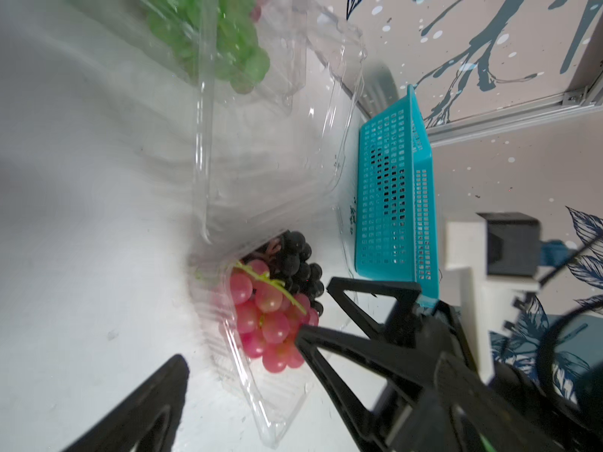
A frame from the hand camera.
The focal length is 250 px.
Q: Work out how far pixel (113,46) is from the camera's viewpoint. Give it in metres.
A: 0.157 metres.
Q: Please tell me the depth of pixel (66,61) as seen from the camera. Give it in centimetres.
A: 13.9 centimetres.
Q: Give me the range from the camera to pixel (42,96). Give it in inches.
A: 5.1 inches.
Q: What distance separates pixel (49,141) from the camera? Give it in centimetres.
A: 13.2 centimetres.
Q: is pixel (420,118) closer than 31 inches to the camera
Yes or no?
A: Yes.
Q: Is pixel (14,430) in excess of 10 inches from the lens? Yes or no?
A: No.
